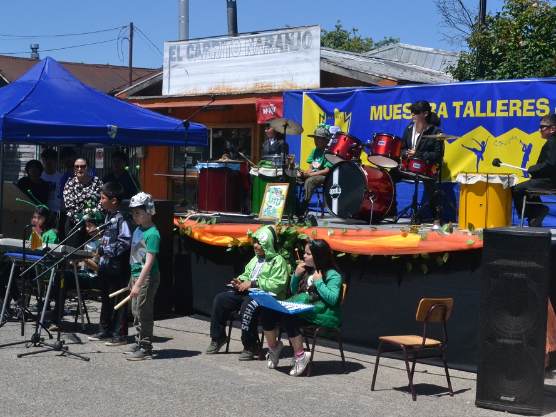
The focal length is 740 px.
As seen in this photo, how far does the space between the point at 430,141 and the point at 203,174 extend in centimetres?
313

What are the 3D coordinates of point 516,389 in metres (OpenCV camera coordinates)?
(1.81, 1.38, 5.62)

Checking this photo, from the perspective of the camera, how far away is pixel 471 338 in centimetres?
691

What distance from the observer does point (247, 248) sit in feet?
28.2

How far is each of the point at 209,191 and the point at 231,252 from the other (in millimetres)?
1555

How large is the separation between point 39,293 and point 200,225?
7.33ft

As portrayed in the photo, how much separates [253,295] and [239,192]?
369 cm

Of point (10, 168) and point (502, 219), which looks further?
point (10, 168)

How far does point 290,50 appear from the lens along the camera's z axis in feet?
45.3

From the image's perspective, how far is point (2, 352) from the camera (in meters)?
7.05

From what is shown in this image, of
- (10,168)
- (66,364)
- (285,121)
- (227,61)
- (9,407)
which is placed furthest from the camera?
(10,168)

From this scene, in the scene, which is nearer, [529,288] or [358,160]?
[529,288]

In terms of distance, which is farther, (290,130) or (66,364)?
(290,130)

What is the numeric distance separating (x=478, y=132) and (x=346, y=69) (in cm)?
355

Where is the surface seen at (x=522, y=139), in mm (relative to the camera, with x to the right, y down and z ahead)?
(3302, -926, 9997)

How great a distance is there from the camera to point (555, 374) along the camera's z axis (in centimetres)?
692

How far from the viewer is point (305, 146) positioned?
493 inches

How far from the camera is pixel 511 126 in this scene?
10121mm

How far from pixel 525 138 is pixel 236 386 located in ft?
19.1

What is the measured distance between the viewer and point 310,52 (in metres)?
13.5

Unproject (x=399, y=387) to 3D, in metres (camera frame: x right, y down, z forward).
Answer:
(1.05, 1.54, 6.38)

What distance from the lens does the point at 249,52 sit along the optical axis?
14.5m

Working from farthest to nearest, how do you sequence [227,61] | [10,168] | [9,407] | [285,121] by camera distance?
[10,168]
[227,61]
[285,121]
[9,407]
